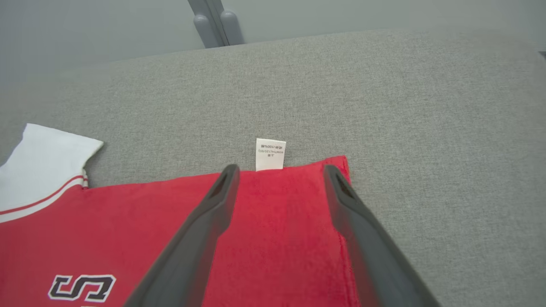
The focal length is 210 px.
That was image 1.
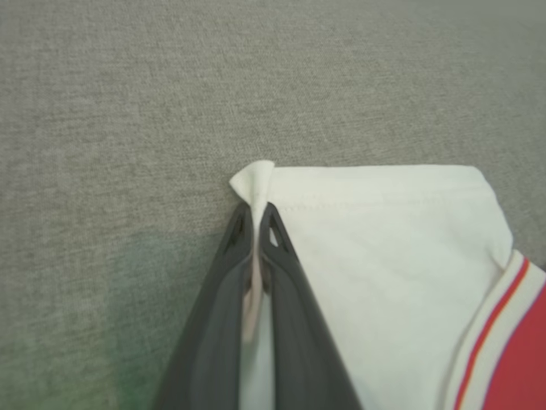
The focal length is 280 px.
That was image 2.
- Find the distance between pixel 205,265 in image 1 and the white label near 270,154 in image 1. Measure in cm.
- About 13.3 cm.
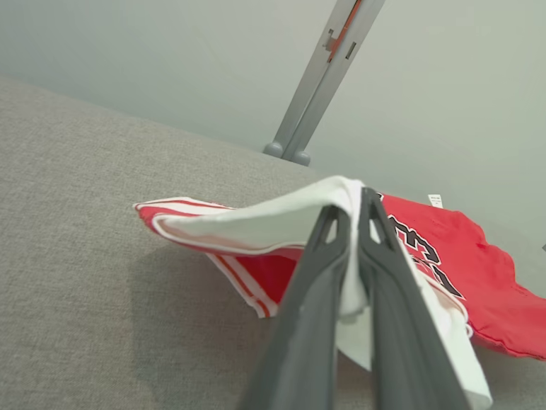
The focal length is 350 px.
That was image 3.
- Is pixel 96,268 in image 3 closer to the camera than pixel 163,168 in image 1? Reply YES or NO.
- NO.
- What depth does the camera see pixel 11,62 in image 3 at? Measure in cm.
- About 62.7 cm.
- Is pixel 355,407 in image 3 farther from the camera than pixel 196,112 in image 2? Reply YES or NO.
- YES.
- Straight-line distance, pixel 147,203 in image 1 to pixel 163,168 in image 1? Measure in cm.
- About 3.7 cm.
